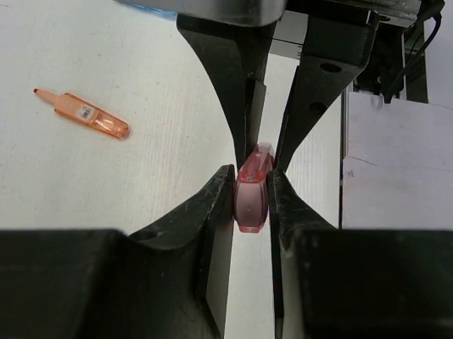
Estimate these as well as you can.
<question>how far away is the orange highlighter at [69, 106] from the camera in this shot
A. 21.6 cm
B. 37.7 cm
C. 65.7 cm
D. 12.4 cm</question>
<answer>B</answer>
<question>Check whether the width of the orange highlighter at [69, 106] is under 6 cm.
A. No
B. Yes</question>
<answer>B</answer>
